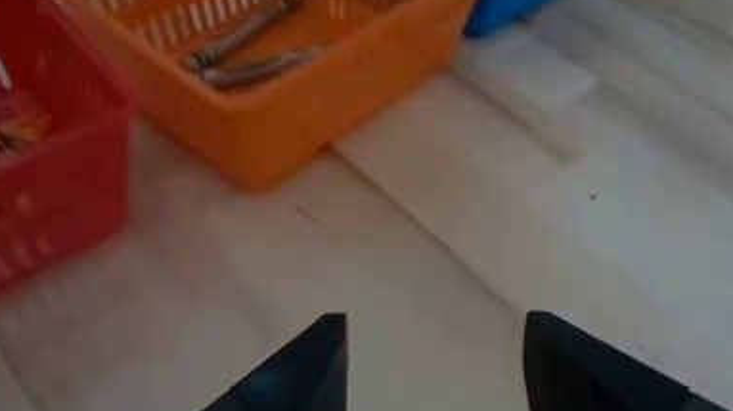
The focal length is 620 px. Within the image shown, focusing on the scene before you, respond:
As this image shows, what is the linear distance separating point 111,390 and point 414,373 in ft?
0.30

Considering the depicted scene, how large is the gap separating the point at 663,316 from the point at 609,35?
0.18m

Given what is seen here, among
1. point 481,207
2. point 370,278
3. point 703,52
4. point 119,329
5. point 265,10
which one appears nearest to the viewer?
point 119,329

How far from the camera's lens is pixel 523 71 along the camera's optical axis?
11.92 inches

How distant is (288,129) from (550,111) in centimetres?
13.1

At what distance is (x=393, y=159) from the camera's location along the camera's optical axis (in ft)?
0.84

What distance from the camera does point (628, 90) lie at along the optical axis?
0.30m

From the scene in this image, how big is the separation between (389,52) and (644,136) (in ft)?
0.42

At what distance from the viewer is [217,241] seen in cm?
22.2

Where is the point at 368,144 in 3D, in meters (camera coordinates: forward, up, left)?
(0.260, 0.025, -0.001)

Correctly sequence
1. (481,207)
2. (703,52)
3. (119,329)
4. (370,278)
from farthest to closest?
1. (703,52)
2. (481,207)
3. (370,278)
4. (119,329)

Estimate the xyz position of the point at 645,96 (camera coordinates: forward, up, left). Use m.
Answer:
(0.298, 0.053, -0.135)

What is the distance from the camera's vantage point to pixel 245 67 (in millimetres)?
270

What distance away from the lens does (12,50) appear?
0.24 m

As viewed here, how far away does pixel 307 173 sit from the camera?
24.7 cm

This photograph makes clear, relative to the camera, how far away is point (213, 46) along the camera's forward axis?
277mm

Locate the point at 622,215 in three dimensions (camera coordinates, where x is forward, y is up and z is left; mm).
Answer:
(245, -4, -103)

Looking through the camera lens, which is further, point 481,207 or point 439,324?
point 481,207

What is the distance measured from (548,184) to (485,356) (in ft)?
0.29

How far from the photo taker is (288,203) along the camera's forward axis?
0.24 m

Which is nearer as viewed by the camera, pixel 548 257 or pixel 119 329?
pixel 119 329

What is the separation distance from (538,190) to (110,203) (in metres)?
0.16

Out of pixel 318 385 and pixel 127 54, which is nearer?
pixel 318 385
